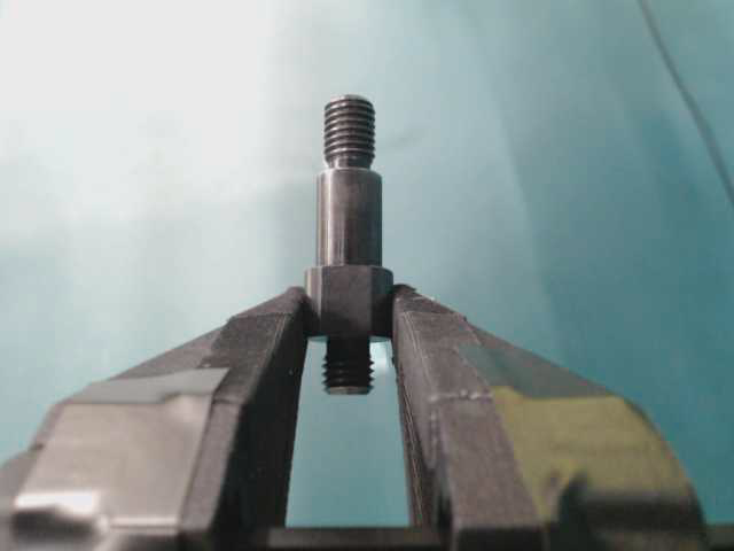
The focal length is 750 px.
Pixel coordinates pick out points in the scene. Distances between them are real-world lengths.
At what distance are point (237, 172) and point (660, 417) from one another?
19.9 centimetres

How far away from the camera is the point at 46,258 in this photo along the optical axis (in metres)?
0.319

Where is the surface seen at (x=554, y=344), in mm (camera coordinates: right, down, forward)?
(70, 21, 271)

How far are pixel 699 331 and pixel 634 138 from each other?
0.093m

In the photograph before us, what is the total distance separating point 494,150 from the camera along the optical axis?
0.322 m

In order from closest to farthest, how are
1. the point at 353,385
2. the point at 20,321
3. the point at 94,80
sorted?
the point at 353,385 < the point at 20,321 < the point at 94,80

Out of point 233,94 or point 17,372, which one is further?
point 233,94

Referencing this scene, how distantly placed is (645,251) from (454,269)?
0.240 feet

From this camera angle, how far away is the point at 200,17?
0.393 metres

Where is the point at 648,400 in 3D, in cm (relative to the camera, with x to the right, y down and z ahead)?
(9.9, 3.9, 25.7)

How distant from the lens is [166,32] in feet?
1.279

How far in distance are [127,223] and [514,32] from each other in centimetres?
20.2

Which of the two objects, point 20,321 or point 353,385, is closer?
point 353,385

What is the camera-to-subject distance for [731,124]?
0.314 m

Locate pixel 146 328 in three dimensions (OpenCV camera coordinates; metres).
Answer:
(-0.085, 0.017, 0.294)

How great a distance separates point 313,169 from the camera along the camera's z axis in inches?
12.89

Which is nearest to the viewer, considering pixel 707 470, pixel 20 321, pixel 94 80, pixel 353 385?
pixel 353 385

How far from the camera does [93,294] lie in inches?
12.05

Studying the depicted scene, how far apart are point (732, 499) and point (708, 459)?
1.4 cm

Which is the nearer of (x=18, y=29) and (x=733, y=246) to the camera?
(x=733, y=246)

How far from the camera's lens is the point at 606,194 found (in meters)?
0.304

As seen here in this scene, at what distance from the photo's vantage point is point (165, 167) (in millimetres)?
339

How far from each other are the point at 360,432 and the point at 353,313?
119 mm
